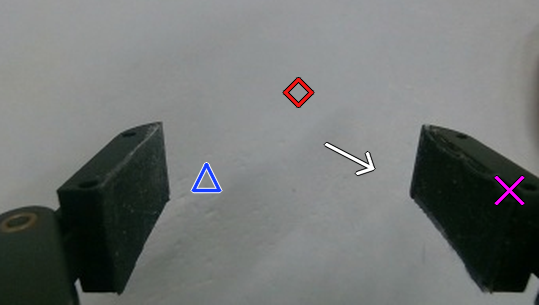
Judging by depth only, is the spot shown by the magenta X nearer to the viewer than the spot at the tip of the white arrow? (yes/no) yes
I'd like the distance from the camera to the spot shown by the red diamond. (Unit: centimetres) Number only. 15.6
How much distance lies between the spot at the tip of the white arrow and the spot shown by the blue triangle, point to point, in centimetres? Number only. 6.9
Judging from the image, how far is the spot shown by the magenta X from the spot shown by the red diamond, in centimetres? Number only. 9.9
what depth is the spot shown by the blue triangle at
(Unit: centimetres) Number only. 13.7
